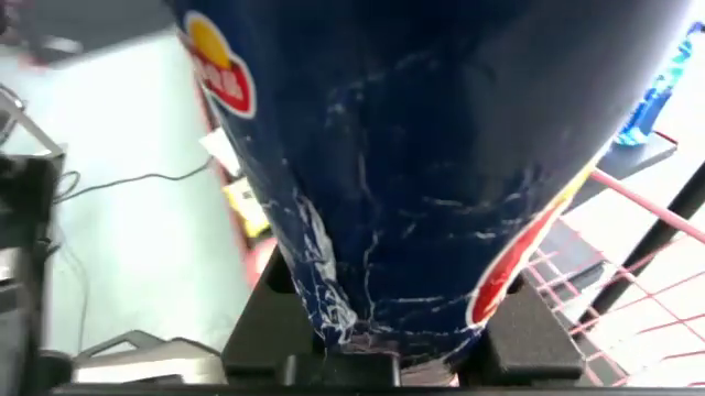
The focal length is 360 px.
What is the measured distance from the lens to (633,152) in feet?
2.036
